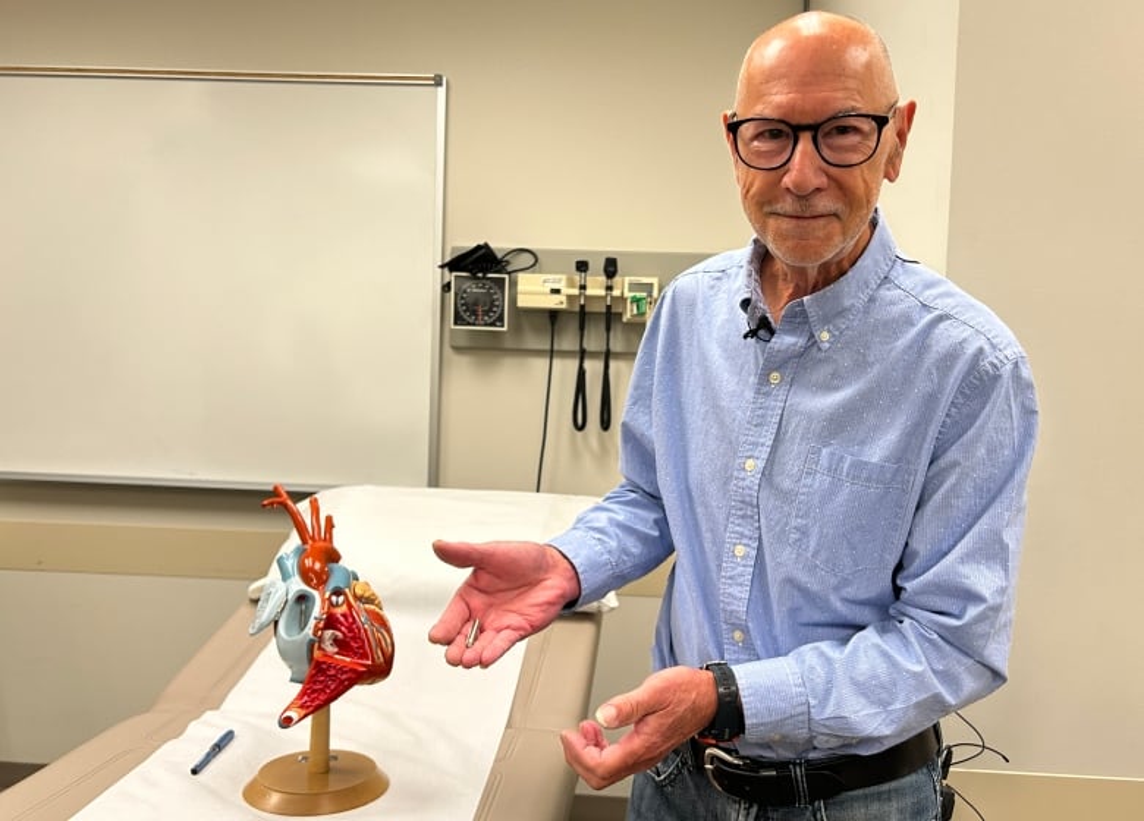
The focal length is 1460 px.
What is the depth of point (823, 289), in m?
1.300
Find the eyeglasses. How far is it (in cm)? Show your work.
Pixel: (825, 138)
Edge pixels: (735, 144), (880, 135)
Span in the image = sqrt((880 - 735)^2 + (144 - 135)^2) = 145 px
True span ≈ 12.3 cm
Distance = focal length * true span / span in the image = 1460 * 12.3 / 145 = 123.8 cm
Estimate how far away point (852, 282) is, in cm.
129.1
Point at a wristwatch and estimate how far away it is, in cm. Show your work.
Pixel: (725, 705)
Edge pixels: (723, 661), (725, 741)
Span in the image = sqrt((725 - 723)^2 + (741 - 661)^2) = 80 px
True span ≈ 6.7 cm
Distance = focal length * true span / span in the image = 1460 * 6.7 / 80 = 122.3 cm
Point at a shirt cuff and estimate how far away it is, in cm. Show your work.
Pixel: (775, 705)
Edge pixels: (759, 661), (791, 757)
Span in the image = sqrt((791 - 759)^2 + (757 - 661)^2) = 101 px
True span ≈ 8.5 cm
Distance = focal length * true span / span in the image = 1460 * 8.5 / 101 = 122.9 cm
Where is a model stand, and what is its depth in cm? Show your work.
Pixel: (316, 777)
Edge pixels: (242, 790), (379, 768)
Span in the image = sqrt((379 - 242)^2 + (790 - 768)^2) = 139 px
True span ≈ 14.7 cm
Distance = focal length * true span / span in the image = 1460 * 14.7 / 139 = 154.4 cm
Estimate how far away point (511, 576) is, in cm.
140.6
